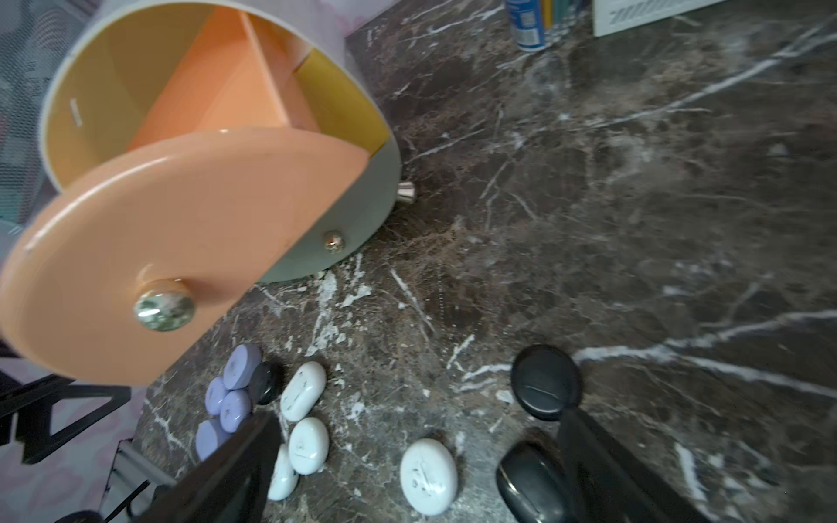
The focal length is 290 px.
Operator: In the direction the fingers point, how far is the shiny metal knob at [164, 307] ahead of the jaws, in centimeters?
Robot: 4.4 cm.
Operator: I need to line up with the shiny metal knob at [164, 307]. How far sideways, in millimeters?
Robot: 112 mm to the left.
